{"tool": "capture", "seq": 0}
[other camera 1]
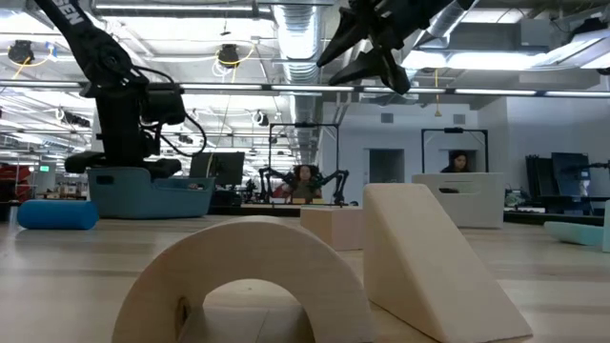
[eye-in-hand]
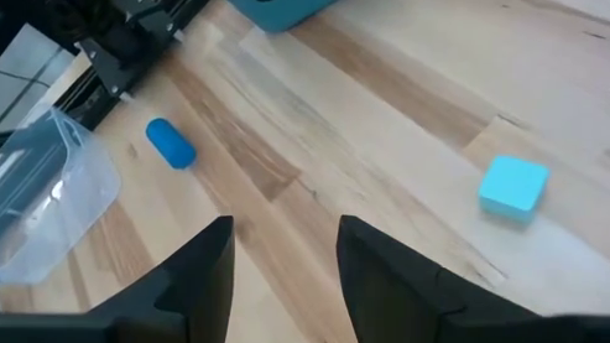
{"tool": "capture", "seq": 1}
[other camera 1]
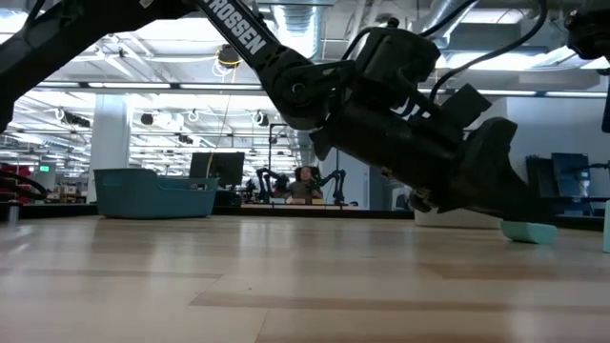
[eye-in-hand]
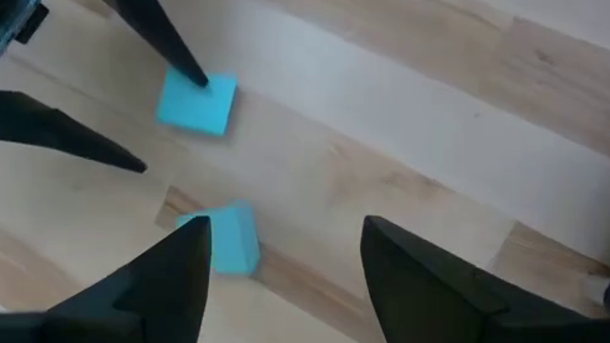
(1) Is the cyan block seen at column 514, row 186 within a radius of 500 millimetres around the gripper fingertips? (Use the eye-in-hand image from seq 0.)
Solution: yep
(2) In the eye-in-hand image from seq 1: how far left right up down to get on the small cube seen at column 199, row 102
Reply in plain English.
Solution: Aligning the claw with the small cube seen at column 199, row 102 in the gripper's own frame takes 36 millimetres to the left and 14 millimetres up.
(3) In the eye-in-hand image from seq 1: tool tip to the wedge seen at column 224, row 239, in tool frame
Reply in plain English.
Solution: To touch the wedge seen at column 224, row 239, the robot must shift its gripper 22 millimetres to the left, 40 millimetres down and 64 millimetres forward.
